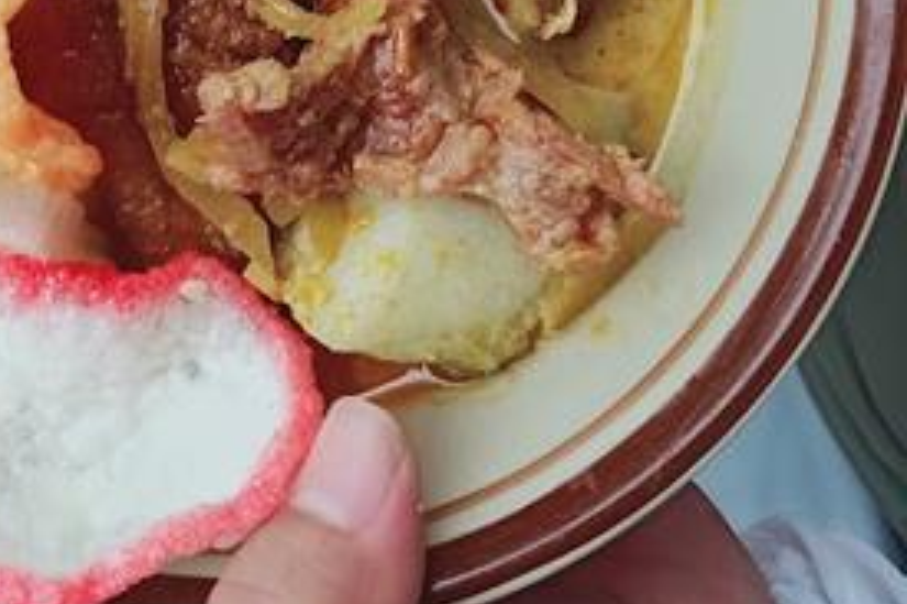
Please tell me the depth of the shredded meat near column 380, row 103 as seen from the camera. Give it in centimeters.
approx. 46.2 centimeters
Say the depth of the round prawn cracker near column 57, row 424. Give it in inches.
approx. 17.3 inches
